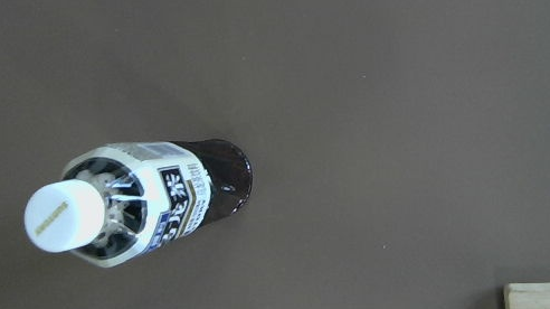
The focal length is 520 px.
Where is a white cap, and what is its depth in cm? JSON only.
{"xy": [65, 211], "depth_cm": 22.6}
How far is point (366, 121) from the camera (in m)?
0.413
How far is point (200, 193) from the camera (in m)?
0.314
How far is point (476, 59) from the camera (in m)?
0.402
